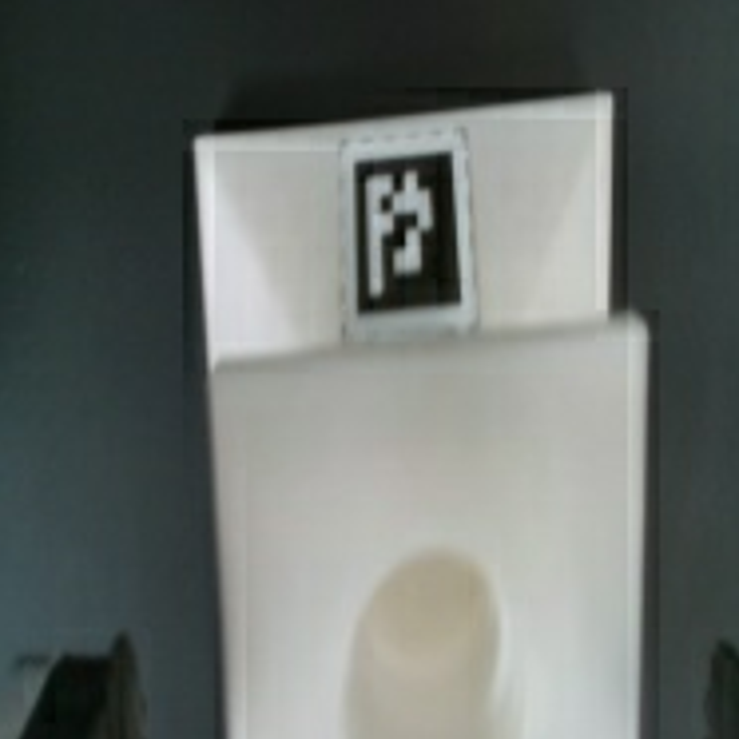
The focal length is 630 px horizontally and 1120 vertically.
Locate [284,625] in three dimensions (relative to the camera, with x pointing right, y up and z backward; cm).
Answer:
(-1.2, -2.0, -8.5)

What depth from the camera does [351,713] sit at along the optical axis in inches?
3.55

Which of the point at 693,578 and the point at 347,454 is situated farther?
the point at 693,578

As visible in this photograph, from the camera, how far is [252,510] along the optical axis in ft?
0.27

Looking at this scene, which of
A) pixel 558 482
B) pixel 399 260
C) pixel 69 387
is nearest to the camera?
pixel 558 482

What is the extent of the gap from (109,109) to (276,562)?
83 mm

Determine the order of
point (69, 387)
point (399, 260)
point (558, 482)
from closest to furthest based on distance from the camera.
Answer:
1. point (558, 482)
2. point (399, 260)
3. point (69, 387)

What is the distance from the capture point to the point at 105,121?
13.8cm

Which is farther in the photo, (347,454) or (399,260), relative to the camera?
(399,260)

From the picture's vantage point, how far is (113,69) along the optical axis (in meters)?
0.14

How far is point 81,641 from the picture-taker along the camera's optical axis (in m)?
0.15

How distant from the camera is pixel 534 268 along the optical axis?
127 millimetres

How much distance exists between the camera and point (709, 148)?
0.14m

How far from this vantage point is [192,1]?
0.443 feet

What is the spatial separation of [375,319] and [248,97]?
0.04m

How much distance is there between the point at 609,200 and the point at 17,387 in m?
0.14

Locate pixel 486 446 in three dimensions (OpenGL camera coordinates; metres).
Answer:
(0.015, -0.006, -0.082)

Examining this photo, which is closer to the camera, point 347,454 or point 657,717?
point 347,454

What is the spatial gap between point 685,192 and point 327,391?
9.9cm

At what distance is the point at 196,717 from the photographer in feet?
0.51

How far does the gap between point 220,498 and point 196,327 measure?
0.07 meters

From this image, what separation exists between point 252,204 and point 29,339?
2.17 inches

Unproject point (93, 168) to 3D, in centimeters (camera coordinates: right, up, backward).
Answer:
(-6.1, 2.5, -13.9)
